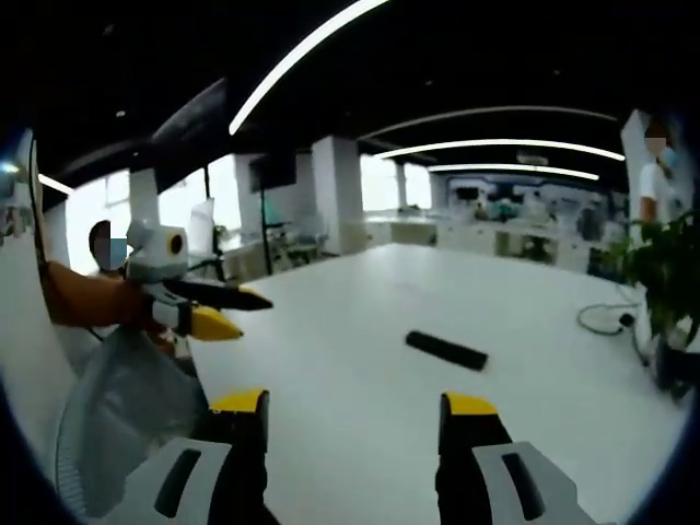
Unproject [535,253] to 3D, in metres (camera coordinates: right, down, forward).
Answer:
(2.338, -0.341, 2.263)

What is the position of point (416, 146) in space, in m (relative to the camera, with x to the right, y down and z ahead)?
(1.378, -2.879, 4.243)

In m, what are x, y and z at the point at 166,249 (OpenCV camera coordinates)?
(-0.206, -0.033, 0.196)

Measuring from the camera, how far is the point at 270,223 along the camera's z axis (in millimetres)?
1972

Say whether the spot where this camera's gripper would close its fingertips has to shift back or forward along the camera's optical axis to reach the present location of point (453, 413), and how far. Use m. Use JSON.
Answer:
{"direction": "back", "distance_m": 0.051}

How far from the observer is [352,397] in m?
0.282

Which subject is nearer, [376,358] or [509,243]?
[376,358]

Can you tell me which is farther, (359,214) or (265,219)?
(359,214)

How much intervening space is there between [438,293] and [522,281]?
34.3 centimetres

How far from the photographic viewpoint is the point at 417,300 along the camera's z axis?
0.571 metres

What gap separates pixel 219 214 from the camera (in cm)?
323.6

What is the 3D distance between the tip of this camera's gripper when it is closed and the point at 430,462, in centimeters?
15.7

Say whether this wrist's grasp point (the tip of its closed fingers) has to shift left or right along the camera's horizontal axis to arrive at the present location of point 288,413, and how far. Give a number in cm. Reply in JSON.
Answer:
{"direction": "left", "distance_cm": 9.3}

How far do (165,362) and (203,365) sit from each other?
0.333ft

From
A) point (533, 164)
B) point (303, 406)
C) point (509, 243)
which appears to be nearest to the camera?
point (303, 406)

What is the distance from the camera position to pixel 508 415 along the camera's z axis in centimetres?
20.6

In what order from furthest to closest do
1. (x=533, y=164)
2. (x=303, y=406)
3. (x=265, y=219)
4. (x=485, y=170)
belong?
(x=485, y=170), (x=533, y=164), (x=265, y=219), (x=303, y=406)

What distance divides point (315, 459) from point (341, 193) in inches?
163.32

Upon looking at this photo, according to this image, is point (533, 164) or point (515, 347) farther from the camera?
point (533, 164)

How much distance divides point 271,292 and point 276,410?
478 millimetres

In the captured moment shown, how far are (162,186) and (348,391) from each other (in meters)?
1.144

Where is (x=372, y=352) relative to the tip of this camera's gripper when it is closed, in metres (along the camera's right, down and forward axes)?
(0.023, 0.068, 0.252)

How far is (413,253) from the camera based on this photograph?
3.578ft

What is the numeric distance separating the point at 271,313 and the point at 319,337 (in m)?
0.183

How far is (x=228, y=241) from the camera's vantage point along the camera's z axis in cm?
246.6

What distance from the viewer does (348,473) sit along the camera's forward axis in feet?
0.567

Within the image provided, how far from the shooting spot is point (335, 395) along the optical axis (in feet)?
0.944
